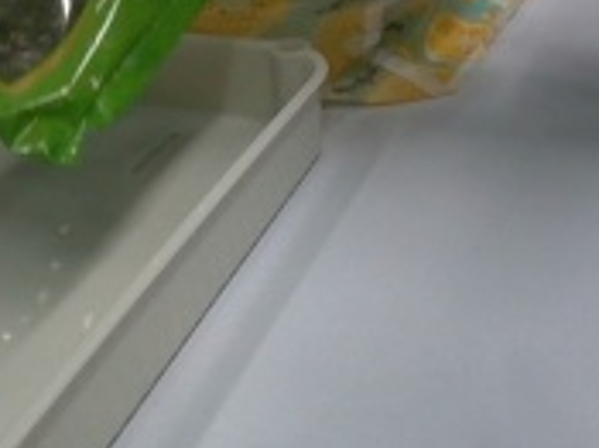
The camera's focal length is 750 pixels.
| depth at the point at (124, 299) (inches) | 7.5 |
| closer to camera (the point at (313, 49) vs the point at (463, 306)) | point at (463, 306) |
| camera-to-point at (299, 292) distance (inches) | 9.7 |
